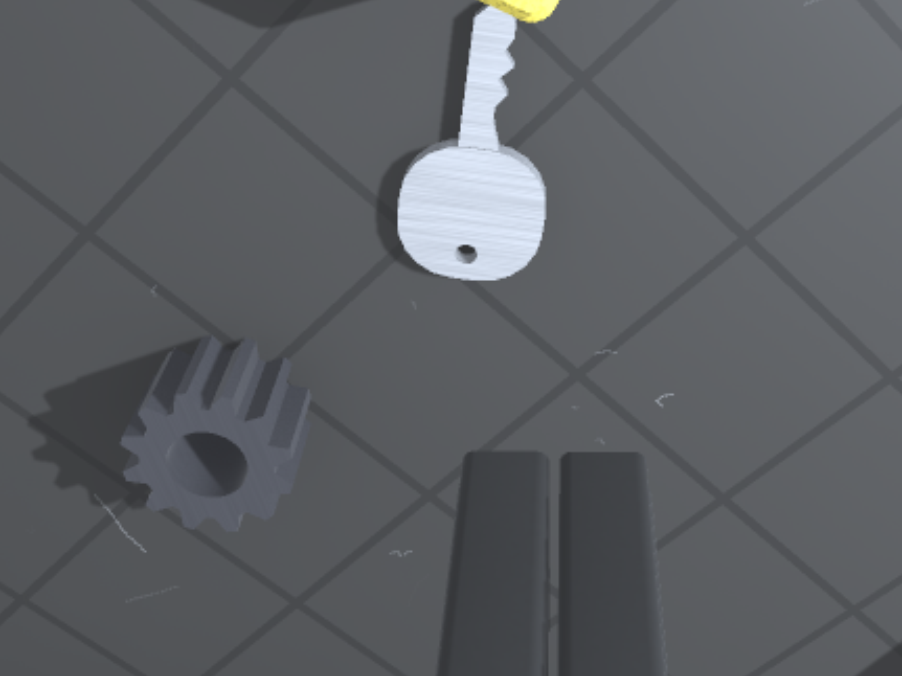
Operator: Fingertips to the key, what's the distance?
Robot: My estimate: 4.1 in.
Operator: How far are the gripper fingertips from the gear?
Robot: Something like 4.5 in.
Operator: Before grasping the surface at column 530, row 9, what lateral and vertical alignment move is needed?
Robot: 0.2 in left and 1.2 in up should do it.
Operator: What is the forward (approach-axis) distance from the jaw tips to the surface at column 530, row 9?
Robot: About 2.6 in along the axis.
